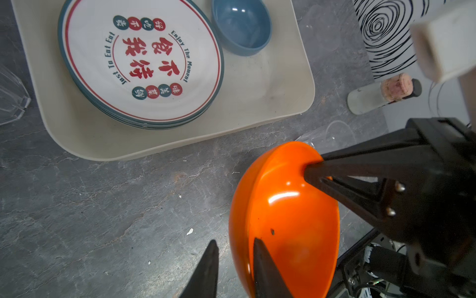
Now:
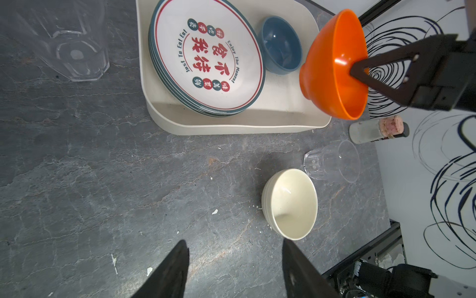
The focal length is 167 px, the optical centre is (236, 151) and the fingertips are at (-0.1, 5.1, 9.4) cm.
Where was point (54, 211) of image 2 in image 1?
[2, 273]
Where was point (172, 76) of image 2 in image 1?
[101, 96]
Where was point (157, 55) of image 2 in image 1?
[74, 74]
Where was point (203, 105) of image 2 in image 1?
[146, 121]
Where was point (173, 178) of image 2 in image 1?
[134, 206]
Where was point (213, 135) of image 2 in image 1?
[174, 148]
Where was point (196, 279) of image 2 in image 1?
out of view
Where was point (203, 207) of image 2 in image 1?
[175, 230]
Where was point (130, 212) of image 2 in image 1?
[90, 254]
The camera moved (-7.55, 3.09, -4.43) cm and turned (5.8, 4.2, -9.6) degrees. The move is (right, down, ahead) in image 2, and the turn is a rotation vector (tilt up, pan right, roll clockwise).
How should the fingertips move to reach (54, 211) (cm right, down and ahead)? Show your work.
In image 1: (2, 273)
Lens distortion: small
Without the rotation = (2, 273) rotated by (-5.8, -4.2, 9.6) degrees = (-84, 267)
Parallax in x = -84 − 54 = -138 px
Pixels from centre = -84 − 236 = -320 px
Depth = (focal length × move right − pixels from centre × move ahead) ÷ parallax = (167 × (-7.55) − (-320) × (-4.43)) ÷ (-138) = (-1260.85 − 1417.6) ÷ (-138) = -2678.45 ÷ (-138) = 19.4 cm
Right of the camera ≈ -21.3 cm
Down from the camera ≈ 6.4 cm
From the fingertips = (right, down, depth) − fingertips = (-21.3, 6.4, 19.4) − (-0.1, 5.1, 9.4) = (-21.2, 1.3, 10.0) cm
Between the fingers? no
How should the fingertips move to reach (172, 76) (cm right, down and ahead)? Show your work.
In image 1: (101, 96)
Lens distortion: small
Without the rotation = (101, 96) rotated by (-5.8, -4.2, 9.6) degrees = (95, 88)
Parallax in x = 95 − 172 = -77 px
Pixels from centre = 95 − 236 = -141 px
Depth = (focal length × move right − pixels from centre × move ahead) ÷ parallax = (167 × (-7.55) − (-141) × (-4.43)) ÷ (-77) = (-1260.85 − 624.63) ÷ (-77) = -1885.48 ÷ (-77) = 24.5 cm
Right of the camera ≈ -9.3 cm
Down from the camera ≈ -10.3 cm
From the fingertips = (right, down, depth) − fingertips = (-9.3, -10.3, 24.5) − (-0.1, 5.1, 9.4) = (-9.2, -15.4, 15.1) cm
Between the fingers? no
